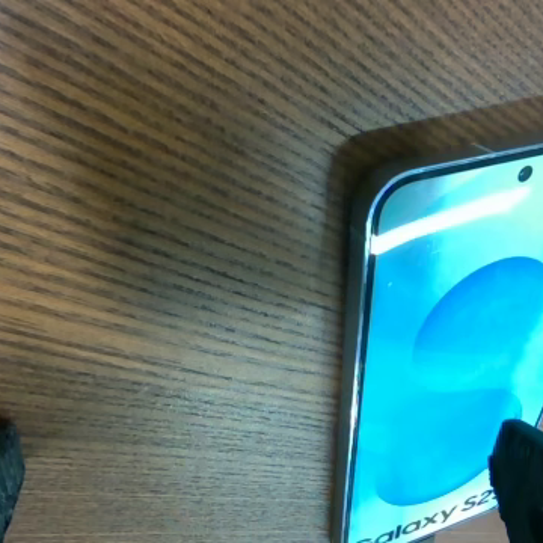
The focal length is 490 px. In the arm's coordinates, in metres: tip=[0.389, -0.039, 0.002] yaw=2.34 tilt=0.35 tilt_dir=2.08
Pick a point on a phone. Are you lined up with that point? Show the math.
Phone: pixel (487, 225)
Where the gripper would land: (228, 382)
Error right in the image ≈ 0.055 m
Error up in the image ≈ 0.034 m
Image right, in the arm's axes = (cos(yaw), sin(yaw)) = (cos(2.34), sin(2.34)) = (-0.696, 0.718)
Image up, in the arm's axes = (-sin(yaw), cos(yaw)) = (-0.718, -0.696)
Move = error right × image right + error up × image up = 0.055 × (-0.696, 0.718) + 0.034 × (-0.718, -0.696) = (-0.063, 0.016) m
New position = tip + move = (0.389, -0.039) + (-0.063, 0.016) = (0.326, -0.023) m
Distance to move = √((-0.063)² + 0.016²) = 0.065 m
Lined up (within 0.02 m)? 0.065 ≥ 0.02, so no
